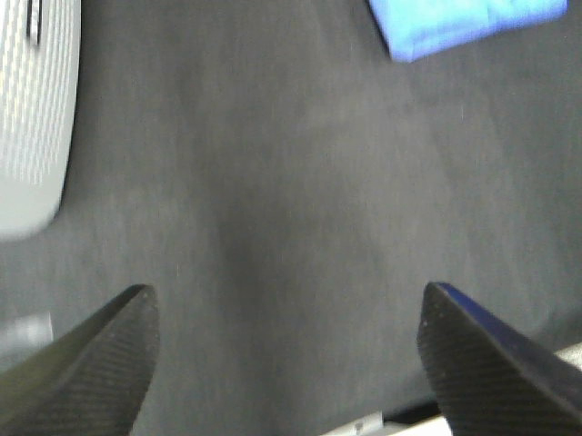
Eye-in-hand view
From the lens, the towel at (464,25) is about 0.44 m away.
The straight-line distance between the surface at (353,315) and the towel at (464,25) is 0.30 m.
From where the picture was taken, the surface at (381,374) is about 0.41 m away.
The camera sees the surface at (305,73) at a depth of 0.44 m.
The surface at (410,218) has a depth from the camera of 0.43 m.
